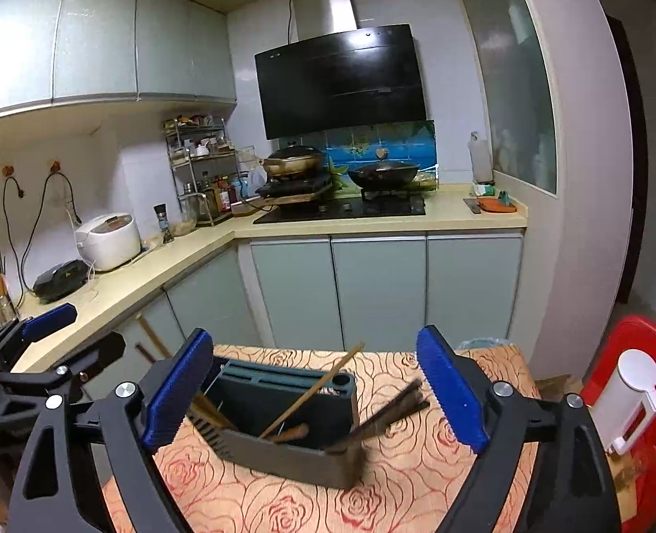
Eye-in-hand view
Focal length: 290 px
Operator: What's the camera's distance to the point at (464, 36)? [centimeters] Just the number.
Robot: 100.7
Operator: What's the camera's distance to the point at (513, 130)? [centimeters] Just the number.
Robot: 87.4
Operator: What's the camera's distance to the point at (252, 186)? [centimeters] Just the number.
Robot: 157.8
